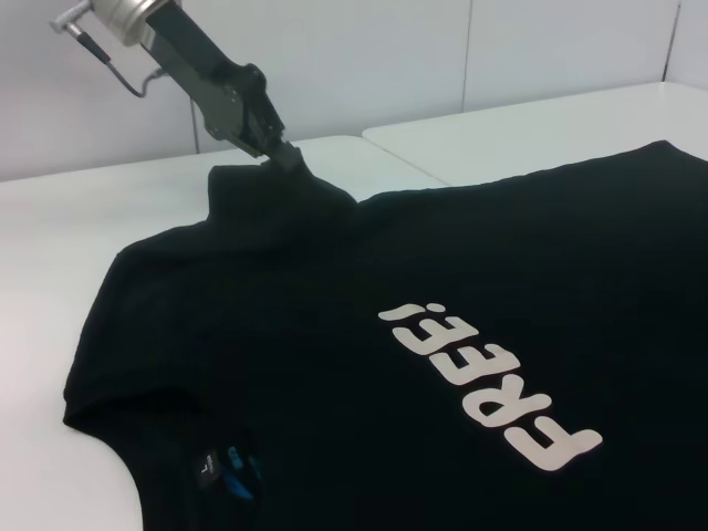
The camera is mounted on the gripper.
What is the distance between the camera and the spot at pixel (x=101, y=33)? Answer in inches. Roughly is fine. 28 inches
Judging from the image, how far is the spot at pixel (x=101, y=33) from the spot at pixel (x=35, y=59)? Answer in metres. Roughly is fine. 0.07 metres
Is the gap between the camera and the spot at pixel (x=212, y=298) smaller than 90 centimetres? yes
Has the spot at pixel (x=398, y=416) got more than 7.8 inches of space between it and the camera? yes
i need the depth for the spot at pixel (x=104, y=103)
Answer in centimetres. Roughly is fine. 75 centimetres
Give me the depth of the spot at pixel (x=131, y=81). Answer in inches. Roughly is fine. 29 inches
